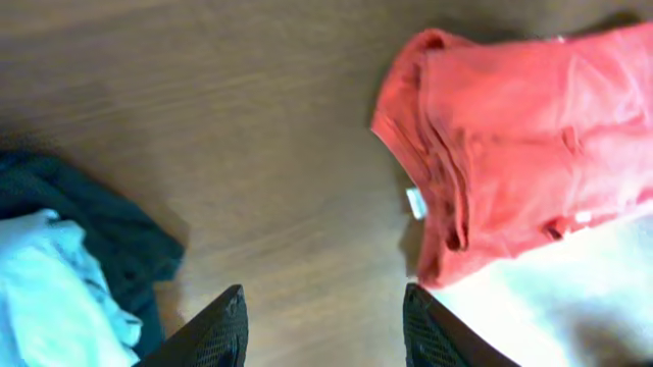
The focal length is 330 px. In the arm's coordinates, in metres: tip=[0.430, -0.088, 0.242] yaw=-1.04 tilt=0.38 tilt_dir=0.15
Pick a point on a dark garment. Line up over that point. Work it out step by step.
Dark garment: at (137, 253)
Where the gripper would land: (290, 191)
Offset right in the picture ≈ -0.140 m
Offset up in the picture ≈ -0.052 m
Picture right, in the arm's axes = (cos(yaw), sin(yaw)) = (cos(-1.04), sin(-1.04)) = (0.506, -0.862)
Picture up, in the arm's axes = (-sin(yaw), cos(yaw)) = (0.862, 0.506)
Move = offset right × picture right + offset up × picture up = -0.140 × (0.506, -0.862) + (-0.052) × (0.862, 0.506) = (-0.116, 0.094) m
Goal = tip + move = (0.430, -0.088) + (-0.116, 0.094) = (0.314, 0.006) m
Length of the move = √((-0.116)² + 0.094²) = 0.149 m
Lined up before the move (within 0.02 m)? 0.149 ≥ 0.02, so no
